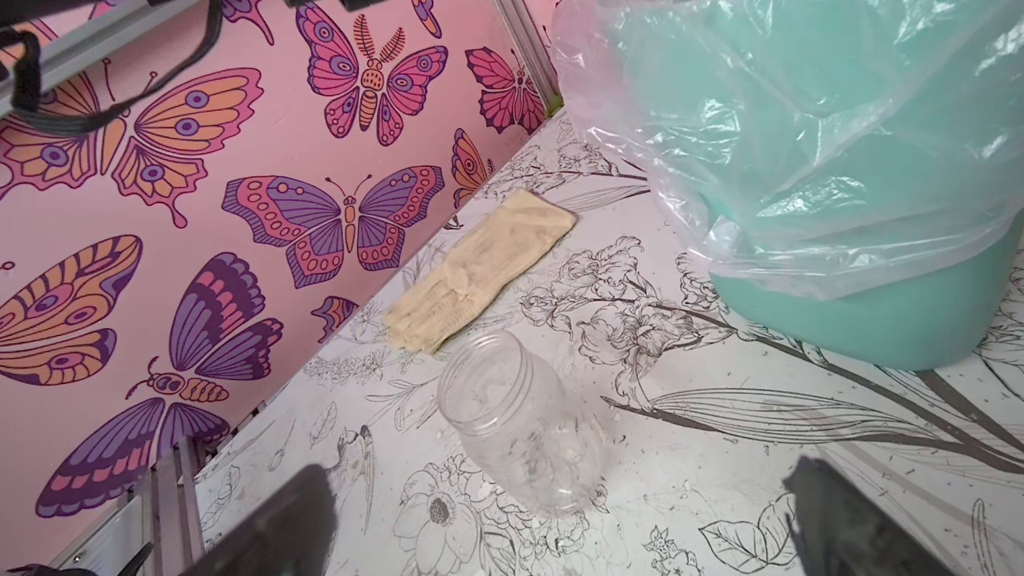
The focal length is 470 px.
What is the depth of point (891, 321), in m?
0.27
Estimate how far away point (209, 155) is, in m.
0.57
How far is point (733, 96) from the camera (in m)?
0.20
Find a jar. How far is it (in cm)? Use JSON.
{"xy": [532, 436], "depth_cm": 29.1}
